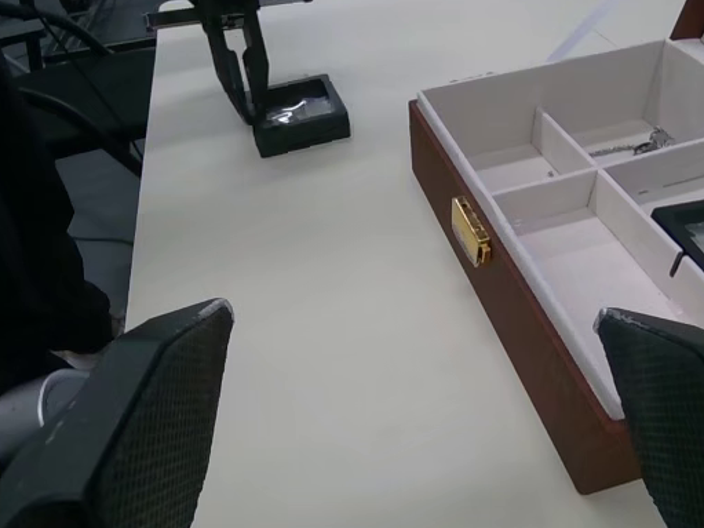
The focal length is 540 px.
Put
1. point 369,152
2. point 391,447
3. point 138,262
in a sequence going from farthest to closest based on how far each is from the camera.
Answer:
point 369,152, point 138,262, point 391,447

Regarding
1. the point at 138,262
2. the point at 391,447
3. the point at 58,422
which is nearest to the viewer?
the point at 58,422

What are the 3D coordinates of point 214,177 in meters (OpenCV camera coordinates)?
(-0.098, -0.061, 0.388)

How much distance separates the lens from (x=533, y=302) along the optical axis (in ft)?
0.666

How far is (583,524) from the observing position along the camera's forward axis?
19.3cm

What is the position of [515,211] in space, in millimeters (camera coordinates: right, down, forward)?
(88, -28, 289)

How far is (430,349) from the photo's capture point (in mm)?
258

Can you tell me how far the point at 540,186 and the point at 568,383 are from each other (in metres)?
0.133

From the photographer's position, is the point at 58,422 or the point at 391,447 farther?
the point at 391,447

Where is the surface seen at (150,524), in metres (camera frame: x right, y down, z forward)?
(-0.025, 0.032, 0.065)

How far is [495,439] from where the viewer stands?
222mm

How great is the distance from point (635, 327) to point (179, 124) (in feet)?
1.404

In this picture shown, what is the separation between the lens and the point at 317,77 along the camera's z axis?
0.435 metres

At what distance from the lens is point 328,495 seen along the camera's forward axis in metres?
0.215

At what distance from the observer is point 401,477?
0.710 ft

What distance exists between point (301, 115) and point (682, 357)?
0.376 m

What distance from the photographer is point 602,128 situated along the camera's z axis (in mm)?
343

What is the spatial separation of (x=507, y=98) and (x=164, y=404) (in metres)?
0.307

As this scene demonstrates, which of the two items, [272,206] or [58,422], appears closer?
[58,422]

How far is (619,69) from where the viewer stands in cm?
32.8

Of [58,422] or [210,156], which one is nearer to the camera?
[58,422]

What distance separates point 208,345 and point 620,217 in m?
0.252

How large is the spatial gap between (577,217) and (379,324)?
127 mm
